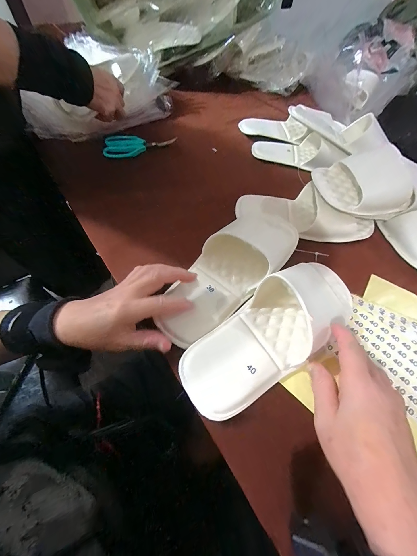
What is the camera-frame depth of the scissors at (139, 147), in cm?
48.9
